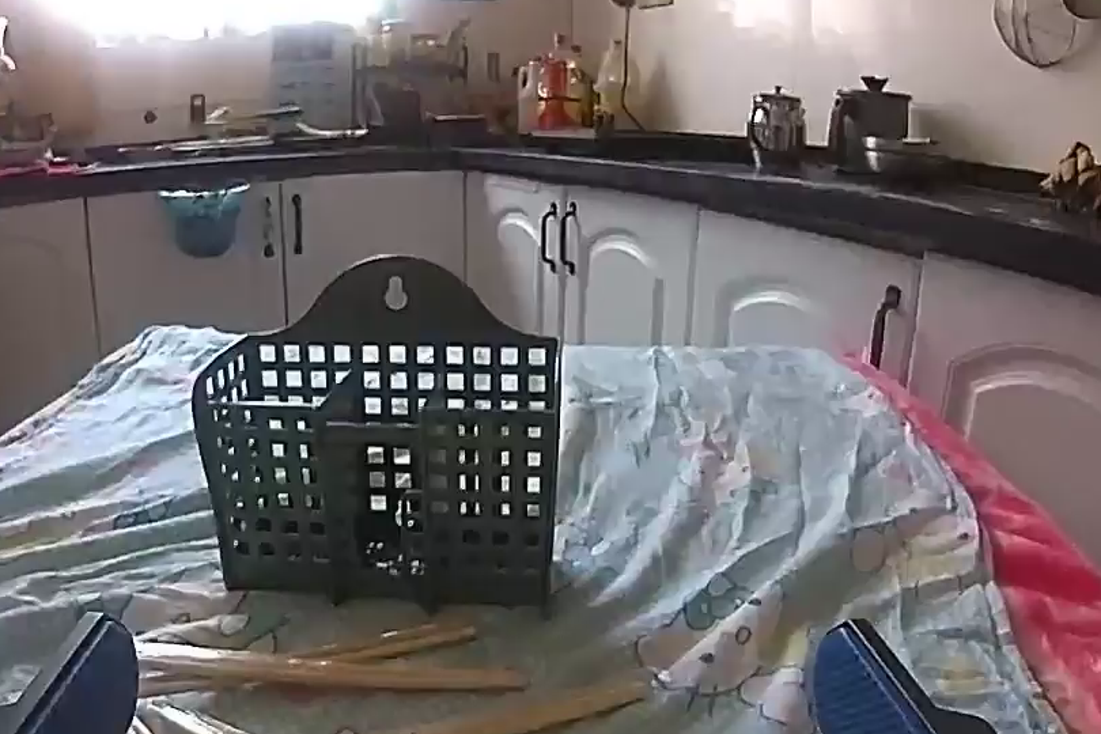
For a two-finger grasp, how wide is the basket near (x=382, y=445)? Answer: around 17.6 cm
